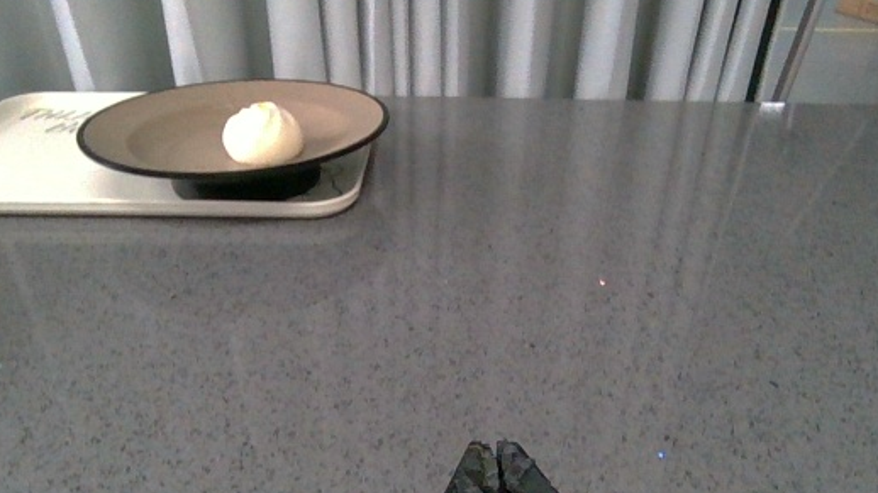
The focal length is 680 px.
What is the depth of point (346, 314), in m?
0.371
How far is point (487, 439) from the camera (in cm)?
29.1
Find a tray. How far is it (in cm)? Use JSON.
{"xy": [12, 160], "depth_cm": 56.4}
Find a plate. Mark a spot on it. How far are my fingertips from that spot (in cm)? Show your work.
Where the fingertips would meet: at (475, 459), depth ≈ 10.0 cm
Plate: at (163, 134), depth ≈ 53.1 cm
Ahead = object depth − fingertip depth = 53.1 − 10.0 = 43.1 cm
Right of the fingertips ≈ -21.2 cm
Down from the fingertips ≈ -16.0 cm
Distance = √(ahead² + right² + down²) = √(43.1² + (-21.2)² + (-16.0)²) = 50.6 cm
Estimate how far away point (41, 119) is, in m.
0.652
